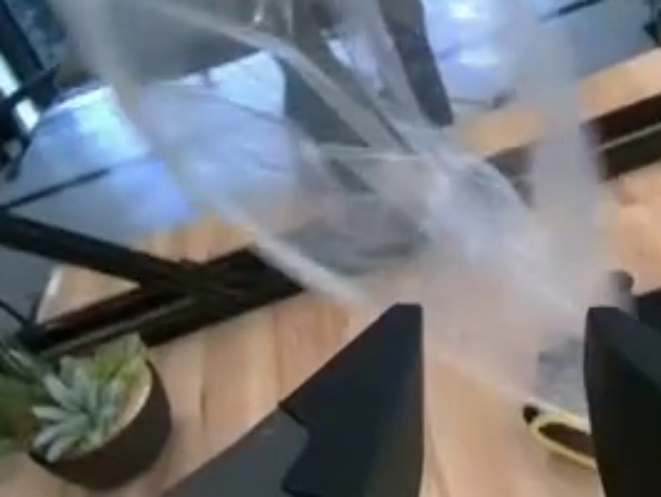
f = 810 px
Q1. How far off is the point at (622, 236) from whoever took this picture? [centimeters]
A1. 63.3

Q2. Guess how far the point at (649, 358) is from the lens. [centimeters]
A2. 8.4

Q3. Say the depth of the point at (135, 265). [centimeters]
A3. 70.2

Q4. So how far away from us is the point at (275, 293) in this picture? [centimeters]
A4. 73.0

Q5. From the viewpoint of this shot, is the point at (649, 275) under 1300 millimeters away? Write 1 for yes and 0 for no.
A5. 1

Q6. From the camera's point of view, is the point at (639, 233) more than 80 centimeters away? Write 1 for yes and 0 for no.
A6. 0

